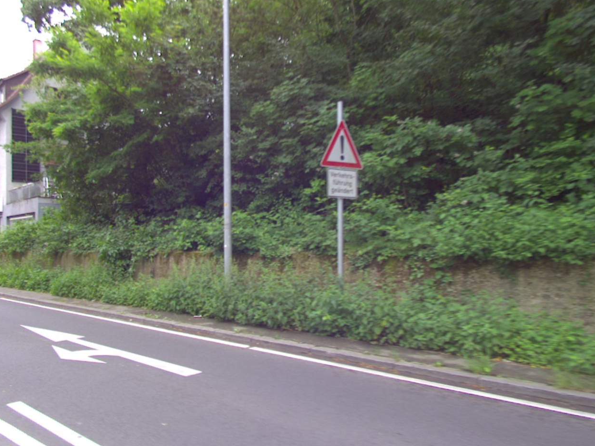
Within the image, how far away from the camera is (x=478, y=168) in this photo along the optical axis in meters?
9.66

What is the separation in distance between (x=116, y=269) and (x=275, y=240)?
521 centimetres

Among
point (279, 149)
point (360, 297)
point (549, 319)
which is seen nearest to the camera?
point (549, 319)

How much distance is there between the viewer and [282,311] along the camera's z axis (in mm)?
7865

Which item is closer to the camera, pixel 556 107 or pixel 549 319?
pixel 549 319

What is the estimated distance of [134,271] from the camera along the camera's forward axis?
1206 cm

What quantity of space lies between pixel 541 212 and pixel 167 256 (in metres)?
7.85

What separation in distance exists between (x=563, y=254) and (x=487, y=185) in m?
2.03

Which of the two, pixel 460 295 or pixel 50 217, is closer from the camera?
pixel 460 295

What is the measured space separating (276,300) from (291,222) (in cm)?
201

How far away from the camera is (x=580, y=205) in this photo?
7.69 metres

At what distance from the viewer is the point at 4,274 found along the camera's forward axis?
620 inches

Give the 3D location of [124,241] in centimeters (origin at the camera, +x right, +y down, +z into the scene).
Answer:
(-490, 52, 1302)

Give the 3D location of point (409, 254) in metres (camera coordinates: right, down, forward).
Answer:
(1.73, 0.49, 7.81)

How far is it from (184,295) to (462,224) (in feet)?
17.0

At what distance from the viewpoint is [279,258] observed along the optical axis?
9.36m

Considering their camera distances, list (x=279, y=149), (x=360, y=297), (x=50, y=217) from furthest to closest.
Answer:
(x=50, y=217) > (x=279, y=149) > (x=360, y=297)

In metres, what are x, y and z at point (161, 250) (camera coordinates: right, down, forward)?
(-3.50, 0.68, 11.90)

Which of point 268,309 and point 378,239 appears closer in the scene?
point 268,309

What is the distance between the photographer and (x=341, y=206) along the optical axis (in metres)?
10.2

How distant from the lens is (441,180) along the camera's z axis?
36.4 feet

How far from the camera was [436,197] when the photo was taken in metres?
10.5

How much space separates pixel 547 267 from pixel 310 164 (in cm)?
544
